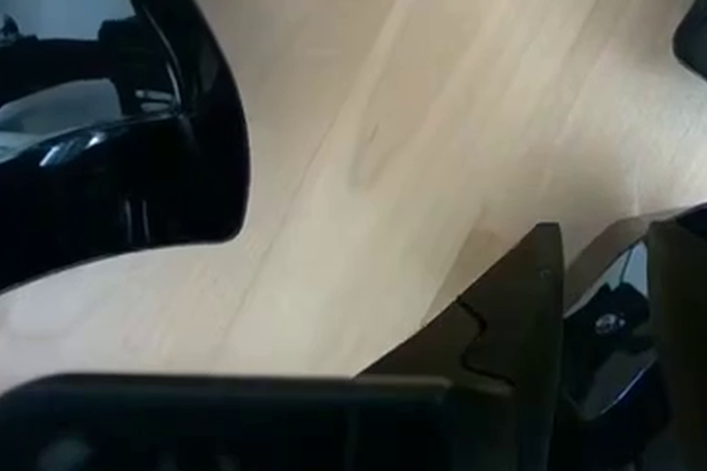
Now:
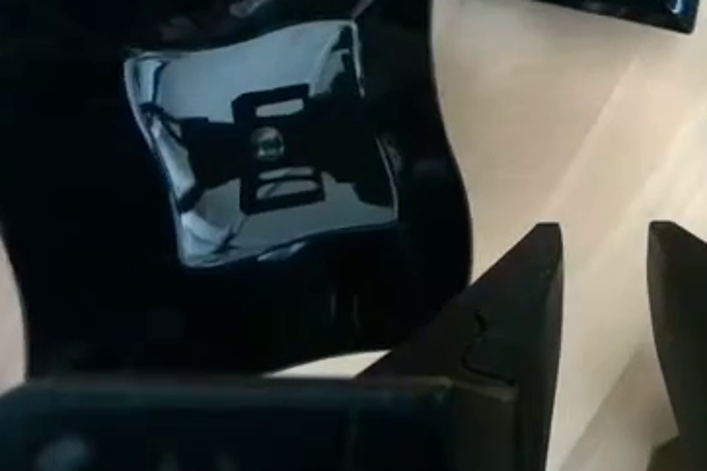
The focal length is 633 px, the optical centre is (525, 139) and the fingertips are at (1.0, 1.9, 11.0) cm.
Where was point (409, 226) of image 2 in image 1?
[194, 113]
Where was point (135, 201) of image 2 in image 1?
out of view
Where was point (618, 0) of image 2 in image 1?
out of view
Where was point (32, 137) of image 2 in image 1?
out of view
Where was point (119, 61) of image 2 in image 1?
out of view
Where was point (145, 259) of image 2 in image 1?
out of view
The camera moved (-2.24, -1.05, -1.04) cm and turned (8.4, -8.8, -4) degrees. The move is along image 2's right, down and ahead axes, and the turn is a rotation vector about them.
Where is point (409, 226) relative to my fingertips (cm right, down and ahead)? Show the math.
Match in image 1: (194, 113)
Lens distortion: small
With the camera's turn undone = (194, 113) rotated by (-8.4, 8.8, 4) degrees = (308, 186)
Shift in x = 308 - 409 = -101 px
Pixels from centre = 308 - 525 = -217 px
Depth = (focal length * move right - pixels from centre * move ahead) / shift = (633 * (-2.24) - (-217) * (-1.04)) / (-101) = (-1417.92 - 225.68) / (-101) = -1643.6 / (-101) = 16.3 cm
Right of the camera = (x - centre x) * depth / focal length = (409 - 525) * 16.3 / 633 = -3.0 cm
Down from the camera = (y - centre y) * depth / focal length = (226 - 139) * 16.3 / 633 = 2.2 cm
From the fingertips = (right, down, depth) - fingertips = (-3.0, 2.2, 16.3) - (1.0, 1.9, 11.0) = (-4.0, 0.3, 5.3) cm
Between the fingers? no
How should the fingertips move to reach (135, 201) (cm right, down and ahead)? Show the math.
Match in image 1: out of view, so can't triangulate
Estimated depth ≈ 13.9 cm
Right of the camera = (x - centre x) * depth / focal length = (135 - 525) * 13.9 / 633 = -8.6 cm
Down from the camera = (y - centre y) * depth / focal length = (201 - 139) * 13.9 / 633 = 1.4 cm
From the fingertips = (right, down, depth) - fingertips = (-8.6, 1.4, 13.9) - (1.0, 1.9, 11.0) = (-9.6, -0.5, 2.9) cm
Between the fingers? no
